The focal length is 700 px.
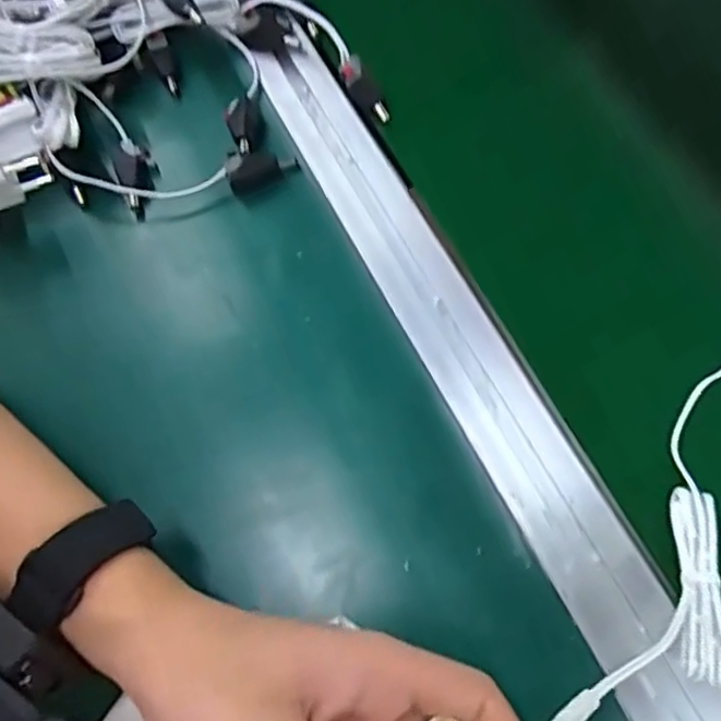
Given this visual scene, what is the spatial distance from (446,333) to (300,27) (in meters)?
0.217

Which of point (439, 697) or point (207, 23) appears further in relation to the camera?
point (207, 23)

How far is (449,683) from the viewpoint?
0.246 meters

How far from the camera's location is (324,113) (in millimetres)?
415

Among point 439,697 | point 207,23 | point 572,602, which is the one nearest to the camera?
point 439,697

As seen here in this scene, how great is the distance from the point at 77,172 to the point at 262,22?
14.4 centimetres

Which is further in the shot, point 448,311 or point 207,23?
point 207,23

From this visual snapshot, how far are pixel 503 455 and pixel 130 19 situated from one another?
332 millimetres

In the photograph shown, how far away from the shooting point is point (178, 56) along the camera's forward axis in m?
0.435

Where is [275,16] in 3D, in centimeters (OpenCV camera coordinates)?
(-5.2, -21.0, 41.6)

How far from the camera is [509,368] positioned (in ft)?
1.141

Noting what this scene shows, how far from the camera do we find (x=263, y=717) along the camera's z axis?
0.215 meters

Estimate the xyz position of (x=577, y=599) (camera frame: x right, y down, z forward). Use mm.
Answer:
(93, 102, 306)

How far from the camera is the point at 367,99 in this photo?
0.393 meters

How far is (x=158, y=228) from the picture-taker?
403mm

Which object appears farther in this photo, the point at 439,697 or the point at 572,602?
the point at 572,602

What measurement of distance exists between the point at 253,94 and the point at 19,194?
0.472 ft

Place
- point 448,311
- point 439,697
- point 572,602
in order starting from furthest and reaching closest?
point 448,311 > point 572,602 > point 439,697

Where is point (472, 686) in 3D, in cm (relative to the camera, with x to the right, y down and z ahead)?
(3.9, 11.2, 24.7)

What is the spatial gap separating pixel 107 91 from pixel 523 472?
330 millimetres

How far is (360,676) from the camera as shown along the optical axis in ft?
0.789

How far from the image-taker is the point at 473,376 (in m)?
0.354

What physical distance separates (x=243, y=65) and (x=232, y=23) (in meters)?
0.034
